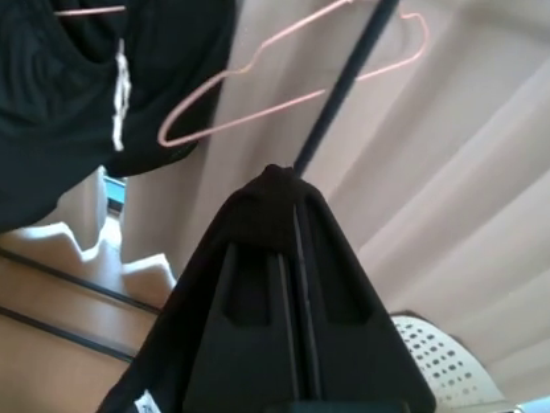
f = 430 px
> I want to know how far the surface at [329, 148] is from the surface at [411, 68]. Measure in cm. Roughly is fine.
roughly 21cm
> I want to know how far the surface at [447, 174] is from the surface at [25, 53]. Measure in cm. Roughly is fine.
roughly 70cm
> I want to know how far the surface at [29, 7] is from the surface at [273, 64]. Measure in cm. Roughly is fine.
roughly 43cm
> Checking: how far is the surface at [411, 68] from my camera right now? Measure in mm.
Looks like 754mm.
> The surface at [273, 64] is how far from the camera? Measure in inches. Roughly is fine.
I'd say 31in.
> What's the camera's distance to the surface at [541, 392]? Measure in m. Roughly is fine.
The surface at [541, 392] sits about 1.31m away.
